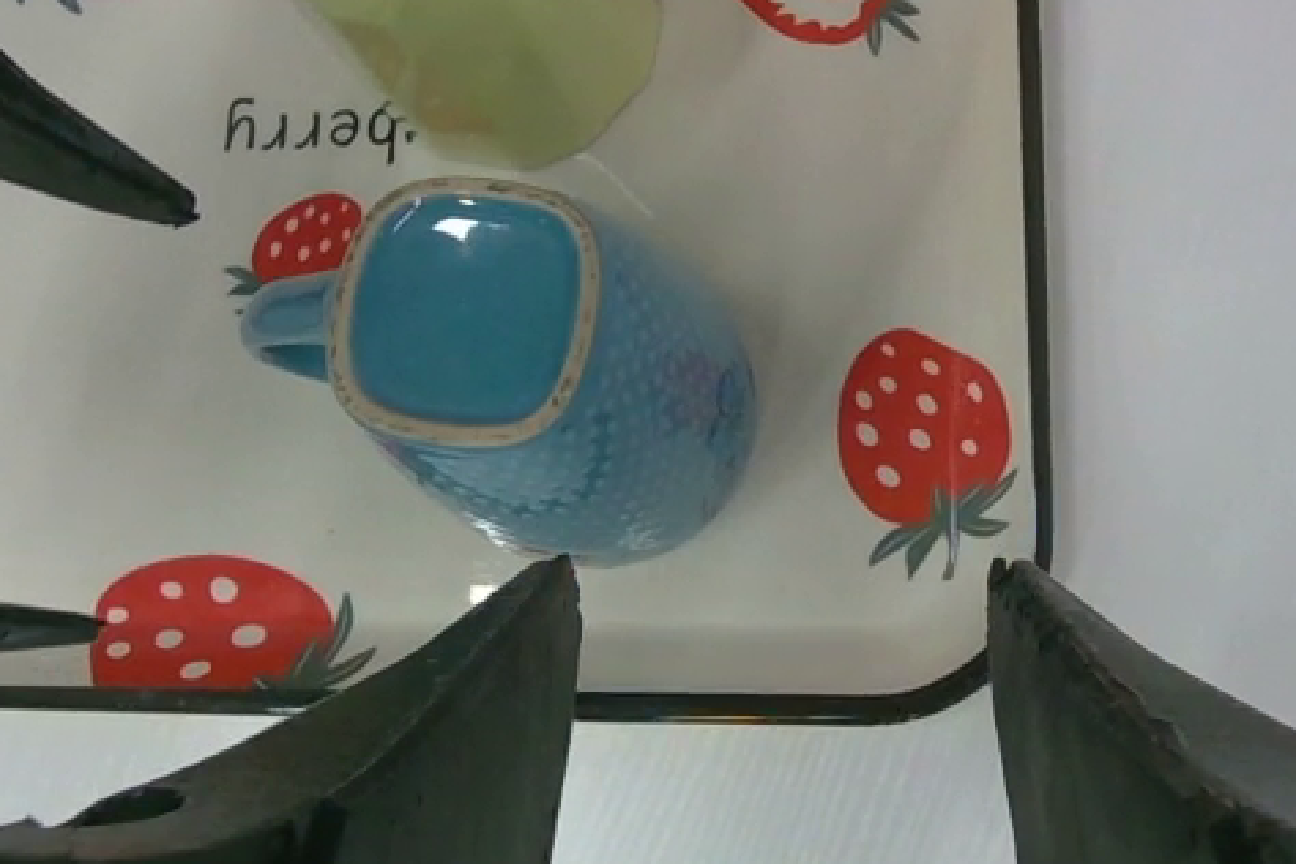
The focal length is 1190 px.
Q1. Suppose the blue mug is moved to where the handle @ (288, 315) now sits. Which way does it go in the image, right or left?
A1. left

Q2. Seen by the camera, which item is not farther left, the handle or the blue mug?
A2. the blue mug

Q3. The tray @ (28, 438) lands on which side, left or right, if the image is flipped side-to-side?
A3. right

